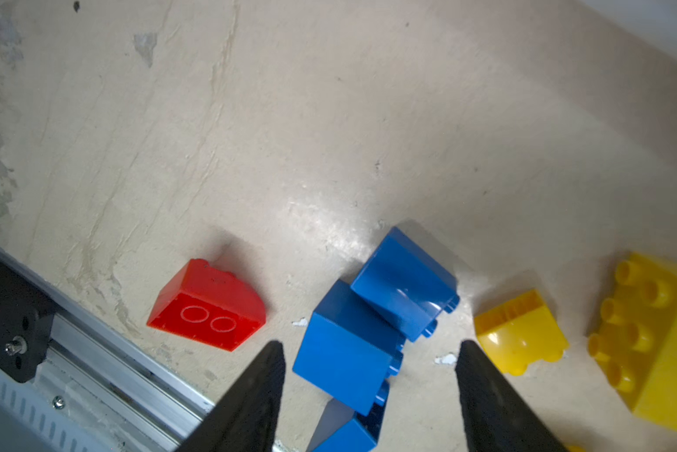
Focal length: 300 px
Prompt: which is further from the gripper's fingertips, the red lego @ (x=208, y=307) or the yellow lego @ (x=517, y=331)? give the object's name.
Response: The red lego.

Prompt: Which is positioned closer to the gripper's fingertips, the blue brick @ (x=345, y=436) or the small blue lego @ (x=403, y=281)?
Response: The small blue lego.

